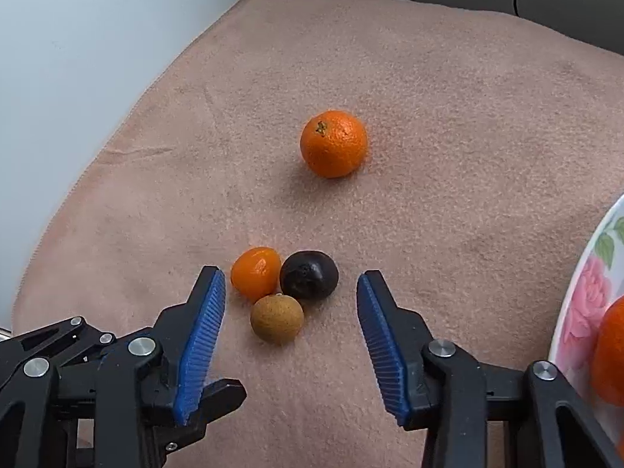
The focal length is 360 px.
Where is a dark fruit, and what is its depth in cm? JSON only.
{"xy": [309, 272], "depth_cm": 16.2}
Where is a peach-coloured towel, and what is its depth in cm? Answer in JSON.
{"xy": [508, 131], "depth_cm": 16.7}
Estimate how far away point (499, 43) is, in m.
0.194
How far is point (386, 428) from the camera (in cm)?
12.5
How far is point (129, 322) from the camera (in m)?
0.213
